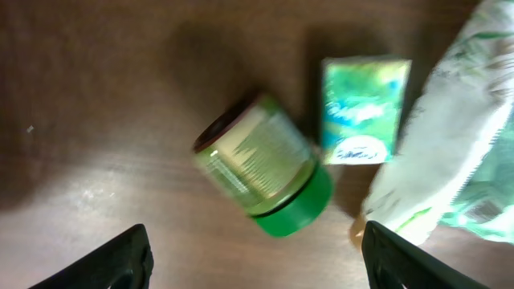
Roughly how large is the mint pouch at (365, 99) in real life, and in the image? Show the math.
Actual span ≈ 7.3 cm
Edges: (365, 163), (366, 57)
Span in the image = √((366 - 365)² + (163 - 57)²) = 106 px
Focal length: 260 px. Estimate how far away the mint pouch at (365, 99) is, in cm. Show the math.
Depth = focal length × actual span / span in the image = 260 × 7.3 / 106 = 17.9 cm
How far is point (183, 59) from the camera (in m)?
0.199
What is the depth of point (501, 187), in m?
0.181
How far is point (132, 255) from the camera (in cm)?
8.3
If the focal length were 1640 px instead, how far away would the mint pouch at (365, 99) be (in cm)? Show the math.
Depth = focal length × actual span / span in the image = 1640 × 7.3 / 106 = 112.9 cm
